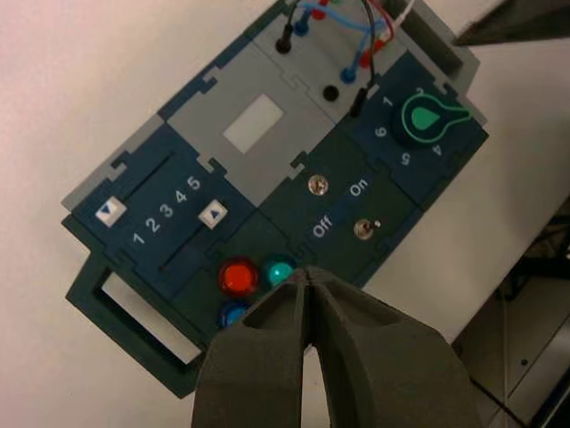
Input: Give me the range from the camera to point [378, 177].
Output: 33.1 cm
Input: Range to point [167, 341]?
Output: 36.3 cm
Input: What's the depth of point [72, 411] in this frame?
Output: 35.1 cm
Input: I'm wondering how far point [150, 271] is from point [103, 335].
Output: 12.2 cm
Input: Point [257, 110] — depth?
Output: 31.6 cm
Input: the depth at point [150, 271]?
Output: 29.0 cm
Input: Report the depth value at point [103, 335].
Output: 36.0 cm
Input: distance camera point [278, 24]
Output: 32.4 cm
